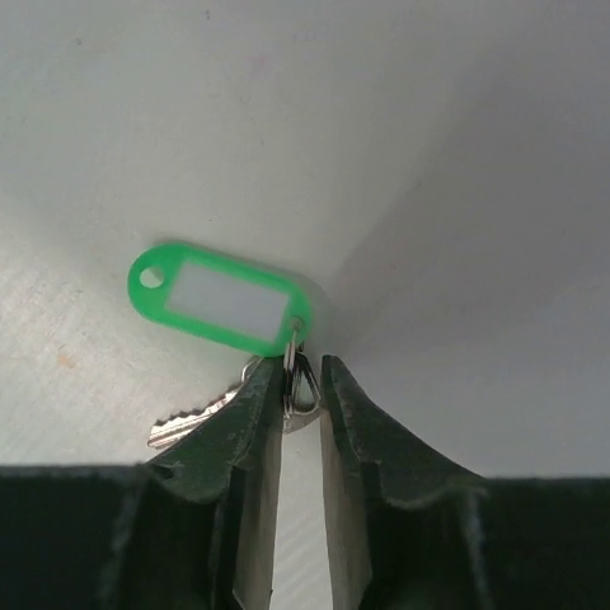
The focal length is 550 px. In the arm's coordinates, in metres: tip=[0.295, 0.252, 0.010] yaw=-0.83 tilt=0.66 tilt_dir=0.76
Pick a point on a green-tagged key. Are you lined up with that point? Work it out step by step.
Green-tagged key: pixel (202, 292)
Where the gripper would land if lowered vertically: (300, 363)
Offset right in the picture ~ -0.026 m
Offset up in the picture ~ 0.020 m
Picture right, in the arm's axes = (cos(yaw), sin(yaw)) = (cos(-0.83), sin(-0.83)) = (0.675, -0.738)
Picture up, in the arm's axes = (-sin(yaw), cos(yaw)) = (0.738, 0.675)
Move = offset right * picture right + offset up * picture up = -0.026 * (0.675, -0.738) + 0.020 * (0.738, 0.675) = (-0.003, 0.033) m
New position = tip + move = (0.295, 0.252) + (-0.003, 0.033) = (0.292, 0.285) m
Distance to move = sqrt((-0.003)**2 + 0.033**2) = 0.033 m
Lined up (within 0.02 m)? 0.033 >= 0.02, so no
